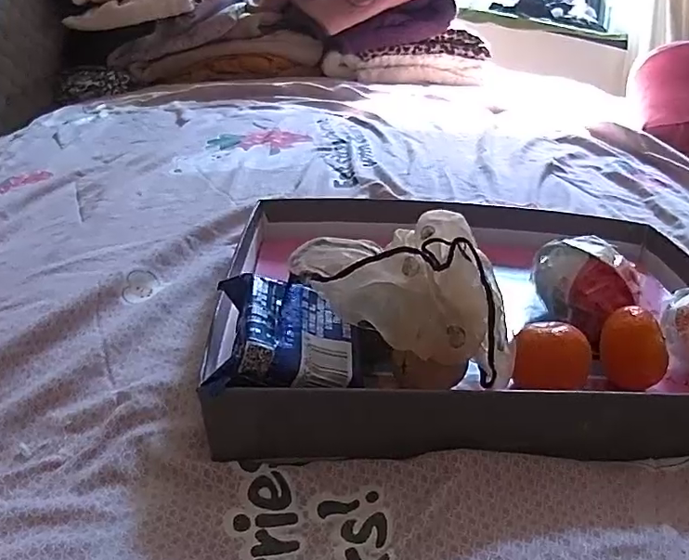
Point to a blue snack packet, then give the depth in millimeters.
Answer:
(288, 339), 216 millimeters

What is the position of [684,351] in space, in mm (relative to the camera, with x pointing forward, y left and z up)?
(257, -174, -26)

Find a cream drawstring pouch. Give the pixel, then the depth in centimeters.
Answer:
(413,302), 21.2 centimeters

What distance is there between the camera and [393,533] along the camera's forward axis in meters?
0.18

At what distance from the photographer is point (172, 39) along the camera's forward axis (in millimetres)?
1196

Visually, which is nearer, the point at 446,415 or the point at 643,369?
the point at 446,415

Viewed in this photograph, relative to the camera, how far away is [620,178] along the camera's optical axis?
23.77 inches

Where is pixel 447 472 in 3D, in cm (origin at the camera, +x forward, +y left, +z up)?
(20.0, -3.8, -7.0)

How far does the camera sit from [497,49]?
2716 mm

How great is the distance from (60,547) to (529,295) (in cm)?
28.8

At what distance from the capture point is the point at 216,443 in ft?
0.69

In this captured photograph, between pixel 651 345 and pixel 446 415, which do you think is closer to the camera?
pixel 446 415

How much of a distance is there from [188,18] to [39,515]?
1233 millimetres

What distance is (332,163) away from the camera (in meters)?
0.56

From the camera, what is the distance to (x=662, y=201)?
560 millimetres

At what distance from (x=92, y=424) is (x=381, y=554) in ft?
0.45

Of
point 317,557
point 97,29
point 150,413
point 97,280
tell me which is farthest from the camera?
point 97,29

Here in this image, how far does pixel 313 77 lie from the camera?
1247 millimetres

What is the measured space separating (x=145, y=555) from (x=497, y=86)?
4.169ft

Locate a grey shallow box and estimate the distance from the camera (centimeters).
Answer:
[506, 424], 20.8 centimeters
